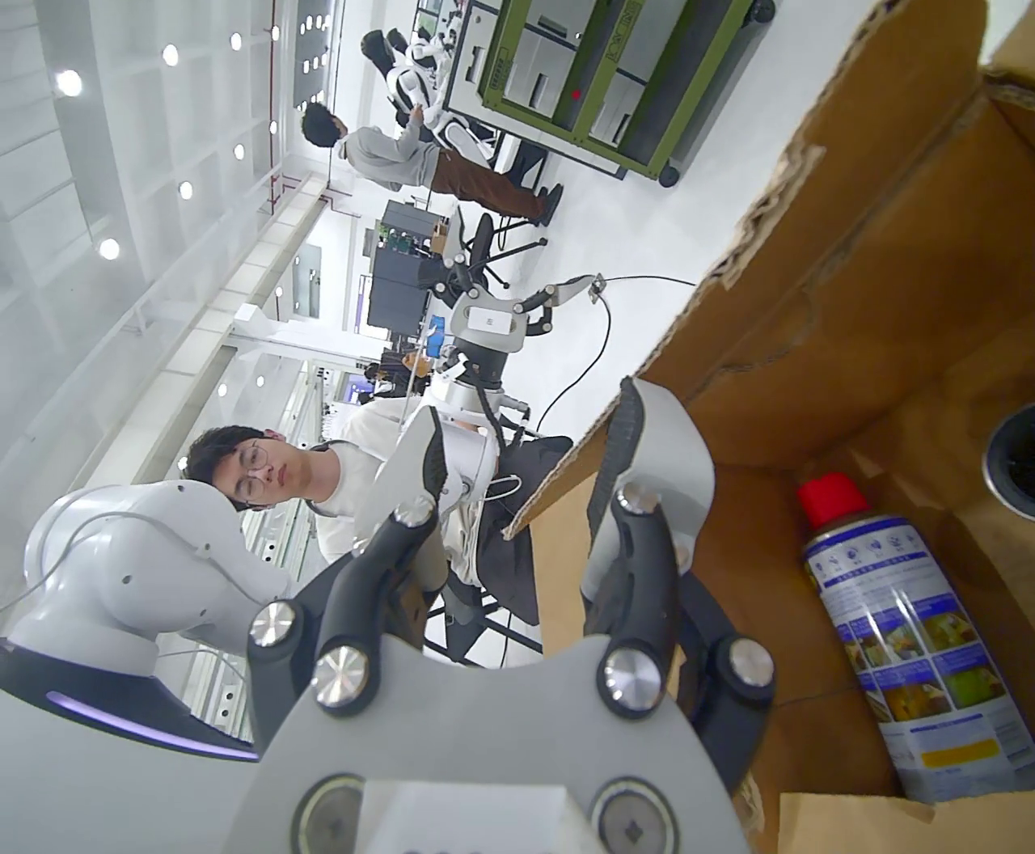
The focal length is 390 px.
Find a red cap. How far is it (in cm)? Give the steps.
Pixel: (831, 497)
Endpoints: (803, 510), (857, 488)
Size in the image = sqrt((857 - 803)^2 + (510 - 488)^2) = 58 px
Real size ≈ 3.3 cm
Depth = focal length * real size / size in the image = 390 * 3.3 / 58 = 22.2 cm
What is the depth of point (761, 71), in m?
1.102
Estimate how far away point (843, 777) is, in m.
0.158
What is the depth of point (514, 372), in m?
2.790
